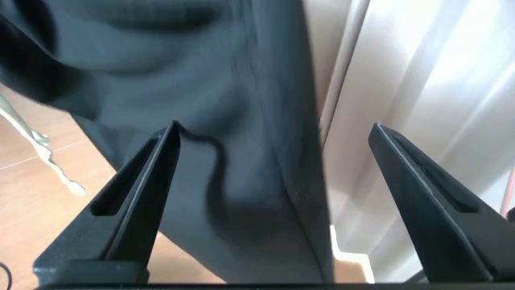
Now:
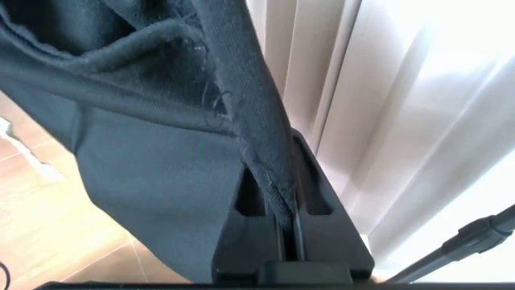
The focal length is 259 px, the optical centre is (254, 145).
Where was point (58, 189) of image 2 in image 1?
[66, 195]
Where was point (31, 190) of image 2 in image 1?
[41, 194]
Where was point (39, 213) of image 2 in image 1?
[46, 217]
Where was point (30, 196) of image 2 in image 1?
[39, 200]
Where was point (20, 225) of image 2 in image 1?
[27, 228]
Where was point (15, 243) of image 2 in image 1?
[21, 246]
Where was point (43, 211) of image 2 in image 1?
[51, 215]
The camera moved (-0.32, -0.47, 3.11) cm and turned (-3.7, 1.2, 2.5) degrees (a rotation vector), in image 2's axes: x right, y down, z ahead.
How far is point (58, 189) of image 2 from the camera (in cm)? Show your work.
Match in image 1: (66, 195)
Lens distortion: small
Corrected for the turn = (66, 195) rotated by (3.7, -1.2, -2.5) degrees = (62, 187)
Shift in x = 62 - 58 = 4 px, too small to triangulate
Estimated depth ≈ 116.0 cm
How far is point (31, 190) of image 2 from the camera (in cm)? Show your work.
Match in image 1: (41, 194)
Lens distortion: small
Corrected for the turn = (41, 194) rotated by (3.7, -1.2, -2.5) degrees = (36, 187)
Shift in x = 36 - 31 = 5 px, too small to triangulate
Estimated depth ≈ 115.3 cm
